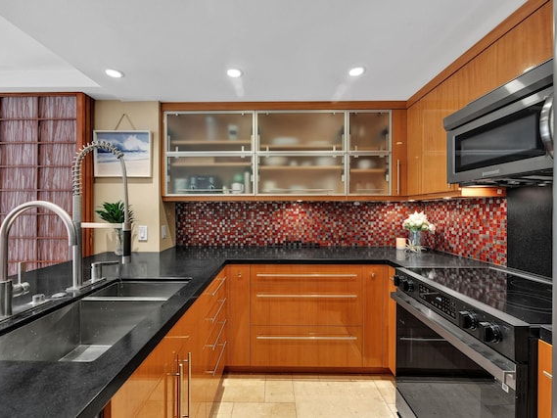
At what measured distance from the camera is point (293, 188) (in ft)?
9.35

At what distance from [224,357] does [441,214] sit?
6.99 feet

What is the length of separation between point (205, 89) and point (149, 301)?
170cm

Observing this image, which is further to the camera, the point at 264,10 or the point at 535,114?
the point at 264,10

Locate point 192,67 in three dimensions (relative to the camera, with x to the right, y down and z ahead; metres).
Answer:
(-0.57, -0.94, 2.12)

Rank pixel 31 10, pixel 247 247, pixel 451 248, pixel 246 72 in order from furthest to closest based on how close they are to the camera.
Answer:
pixel 247 247 → pixel 451 248 → pixel 246 72 → pixel 31 10

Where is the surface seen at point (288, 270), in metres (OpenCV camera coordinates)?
(0.07, 0.47, 2.47)

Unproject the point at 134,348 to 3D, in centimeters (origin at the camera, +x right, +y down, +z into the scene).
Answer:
(-40, 39, 88)

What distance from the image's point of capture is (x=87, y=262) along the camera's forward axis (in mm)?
2302

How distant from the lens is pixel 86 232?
104 inches

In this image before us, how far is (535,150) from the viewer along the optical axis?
124 cm

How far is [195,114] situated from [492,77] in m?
2.18

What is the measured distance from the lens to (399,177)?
2.83m

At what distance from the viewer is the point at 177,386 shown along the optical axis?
4.03 feet

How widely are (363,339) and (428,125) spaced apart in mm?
1689

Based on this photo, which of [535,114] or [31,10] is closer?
[535,114]

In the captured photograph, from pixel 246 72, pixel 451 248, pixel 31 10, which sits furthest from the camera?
pixel 451 248

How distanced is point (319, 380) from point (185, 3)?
2559mm

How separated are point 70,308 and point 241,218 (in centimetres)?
186

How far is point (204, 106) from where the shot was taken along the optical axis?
2825mm

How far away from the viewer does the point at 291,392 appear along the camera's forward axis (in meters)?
2.29

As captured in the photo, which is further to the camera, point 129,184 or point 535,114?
point 129,184

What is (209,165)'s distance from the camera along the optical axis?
9.34 feet
